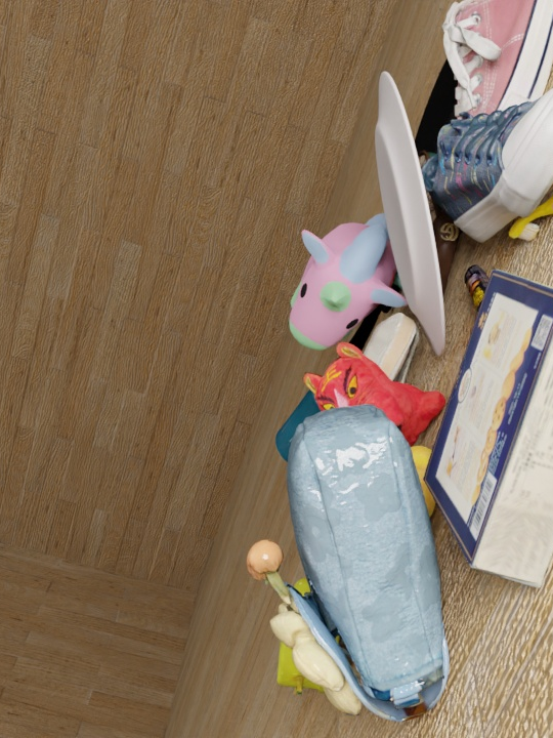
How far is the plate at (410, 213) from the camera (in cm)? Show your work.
Opposite edges: (380, 73), (436, 353)
True span ≈ 24.4 cm
Span in the image = √((436 - 380)² + (353 - 73)²) = 286 px
Focal length ≈ 940 px
Depth = focal length × true span / span in the image = 940 × 24.4 / 286 = 80.2 cm
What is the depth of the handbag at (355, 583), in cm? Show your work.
Opposite edges: (353, 405), (389, 721)
True span ≈ 20.0 cm
Span in the image = √((389 - 353)² + (721 - 405)²) = 318 px
Depth = focal length × true span / span in the image = 940 × 20.0 / 318 = 59.1 cm
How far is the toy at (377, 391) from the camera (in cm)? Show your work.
Opposite edges: (306, 373), (420, 435)
True span ≈ 10.7 cm
Span in the image = √((420 - 306)² + (435 - 373)²) = 130 px
Depth = focal length × true span / span in the image = 940 × 10.7 / 130 = 77.4 cm
